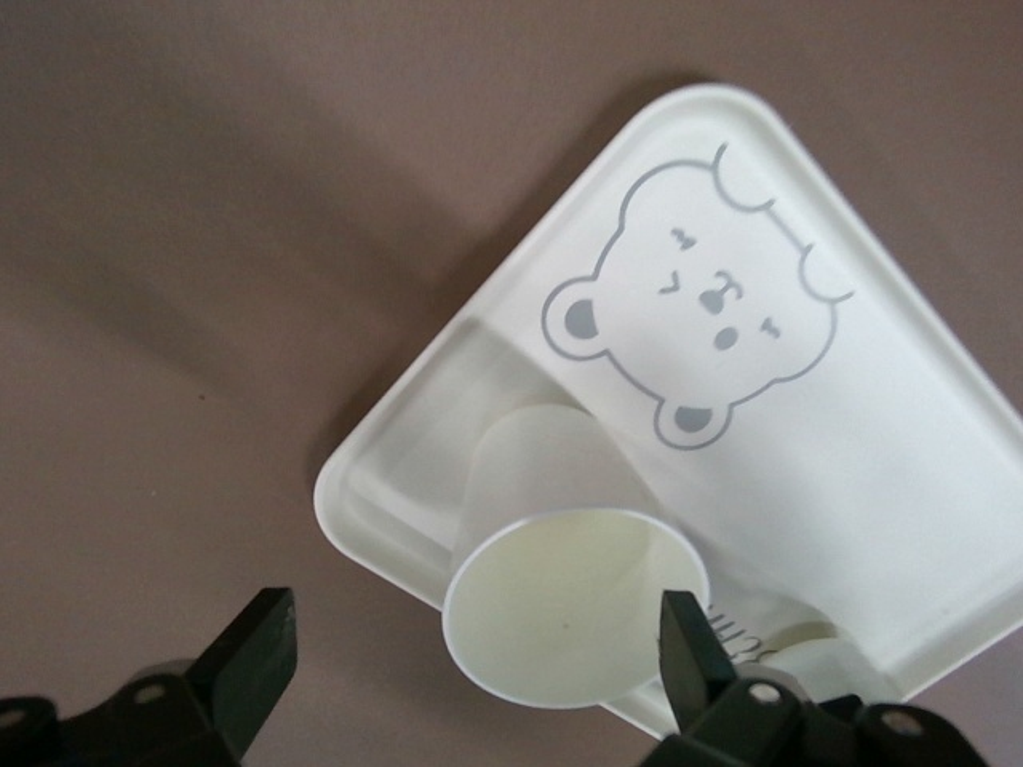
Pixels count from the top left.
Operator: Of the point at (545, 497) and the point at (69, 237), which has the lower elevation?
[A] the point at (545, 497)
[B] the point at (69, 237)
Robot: B
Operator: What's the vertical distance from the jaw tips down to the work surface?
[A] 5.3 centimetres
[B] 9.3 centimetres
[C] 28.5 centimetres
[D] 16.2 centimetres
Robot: B
